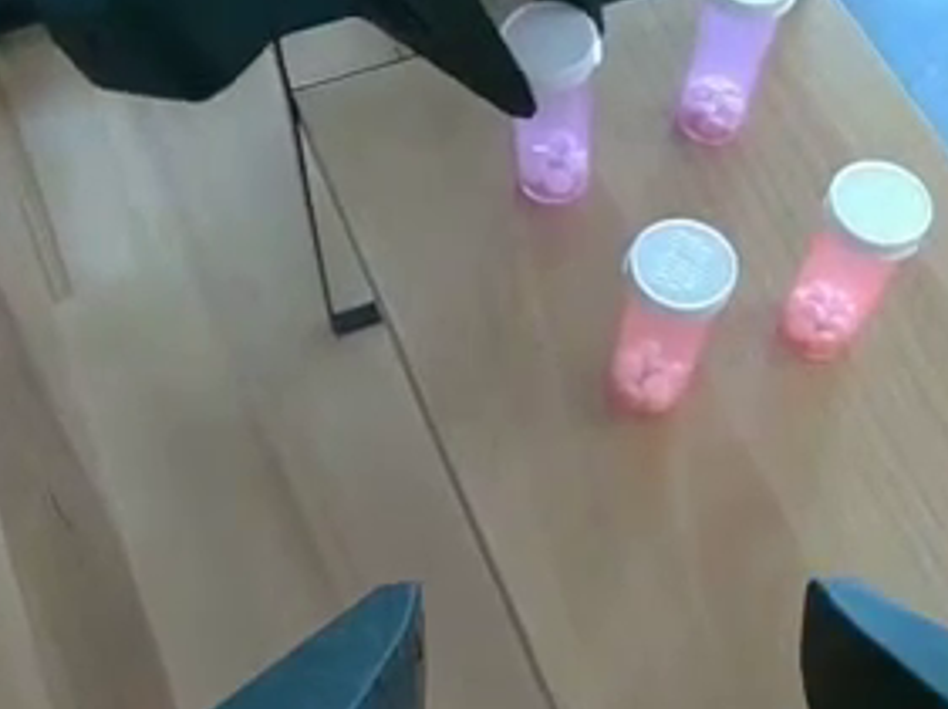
To group a napkin with the pink bottle @ [878, 221], which side of the photo, right or left, should it be placed on?
Options: left | right
right
If motion from the white cap @ [683, 261]'s position to the pink bottle @ [878, 221]'s position continued one more equal step, would it end up to the left or right of the pink bottle @ [878, 221]?
Options: right | left
right
Which half of the picture (right or left) would you mask so that the white cap @ [683, 261] stays visible?
Options: left | right
left
